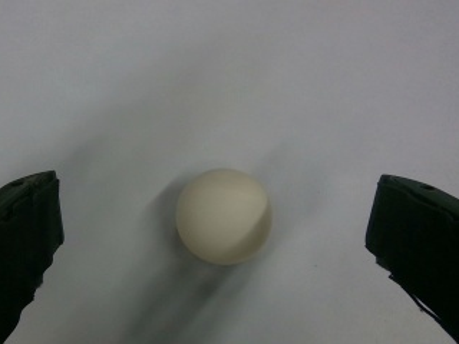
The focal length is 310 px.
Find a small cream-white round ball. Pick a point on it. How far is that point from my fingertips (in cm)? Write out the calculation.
Where the fingertips would meet: at (211, 192), depth ≈ 11.4 cm
Small cream-white round ball: at (224, 215), depth ≈ 11.6 cm
Forward = object depth - fingertip depth = 11.6 - 11.4 = 0.2 cm
Right of the fingertips ≈ 0.5 cm
Down from the fingertips ≈ 0.9 cm
Straight-line distance = √(forward² + right² + down²) = √(0.2² + 0.5² + 0.9²) = 1.0 cm
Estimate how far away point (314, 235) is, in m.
0.151
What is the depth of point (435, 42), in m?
0.190
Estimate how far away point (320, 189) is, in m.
0.158
